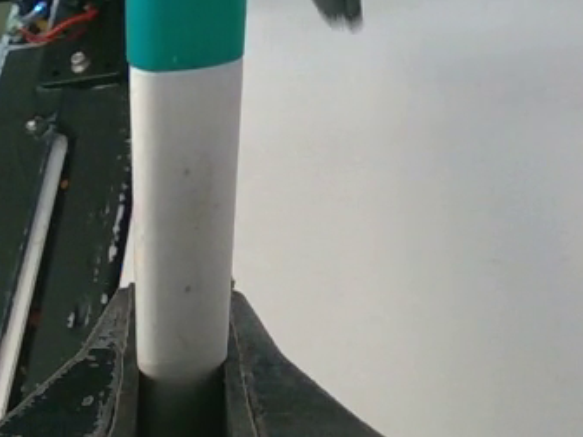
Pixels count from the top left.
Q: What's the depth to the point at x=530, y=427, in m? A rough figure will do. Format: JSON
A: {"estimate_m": 0.34}
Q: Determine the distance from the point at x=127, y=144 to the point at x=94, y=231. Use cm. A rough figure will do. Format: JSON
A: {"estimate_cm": 7}
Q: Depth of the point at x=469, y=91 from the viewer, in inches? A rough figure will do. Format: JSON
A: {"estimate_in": 17}
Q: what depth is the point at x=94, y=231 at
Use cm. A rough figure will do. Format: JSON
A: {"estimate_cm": 44}
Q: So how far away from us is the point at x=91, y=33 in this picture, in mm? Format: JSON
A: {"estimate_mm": 526}
